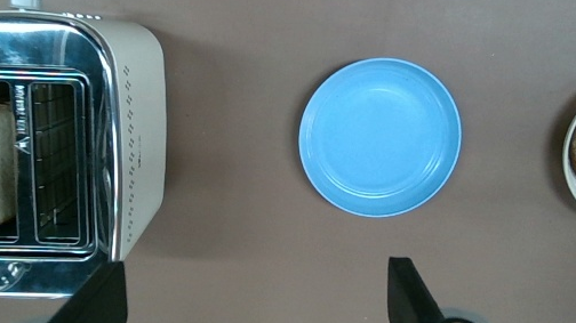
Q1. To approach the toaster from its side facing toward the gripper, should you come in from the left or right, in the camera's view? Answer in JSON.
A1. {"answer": "right"}

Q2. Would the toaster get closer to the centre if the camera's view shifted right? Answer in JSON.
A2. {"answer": "no"}

